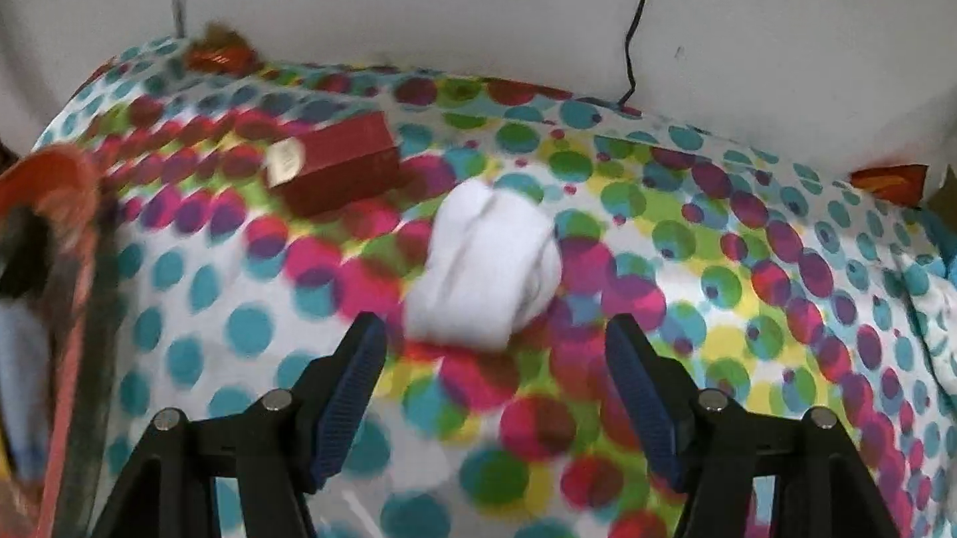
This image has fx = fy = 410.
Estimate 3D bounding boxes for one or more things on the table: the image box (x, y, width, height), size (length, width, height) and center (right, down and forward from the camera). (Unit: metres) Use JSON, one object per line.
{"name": "white cloth roll", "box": [405, 179, 156, 172], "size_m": [0.052, 0.046, 0.047], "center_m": [0.003, 0.007, 0.149]}
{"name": "dark red box", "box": [264, 112, 135, 106], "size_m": [0.062, 0.031, 0.028], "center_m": [-0.072, -0.046, 0.187]}

